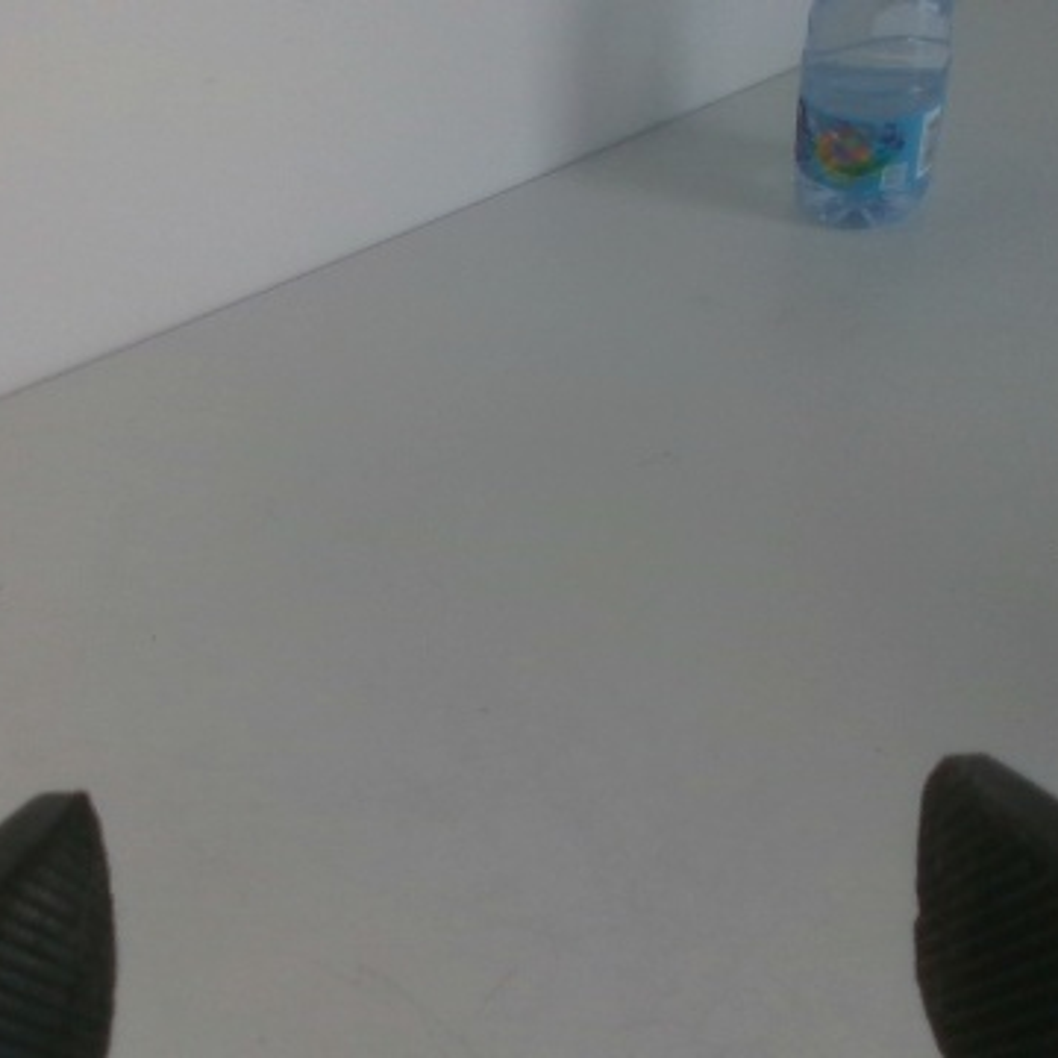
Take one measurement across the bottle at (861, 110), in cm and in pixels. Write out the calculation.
True size ≈ 6.3 cm
Edges: (801, 105), (942, 118)
Size in the image = √((942 − 801)² + (118 − 105)²) = 142 px
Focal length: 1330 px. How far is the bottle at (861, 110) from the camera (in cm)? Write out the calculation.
Depth = focal length × true size / size in the image = 1330 × 6.3 / 142 = 59.0 cm
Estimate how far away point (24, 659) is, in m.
0.52
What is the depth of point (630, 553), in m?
0.52
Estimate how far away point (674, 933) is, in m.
0.41
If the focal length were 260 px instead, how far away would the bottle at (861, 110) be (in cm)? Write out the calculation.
Depth = focal length × true size / size in the image = 260 × 6.3 / 142 = 11.5 cm
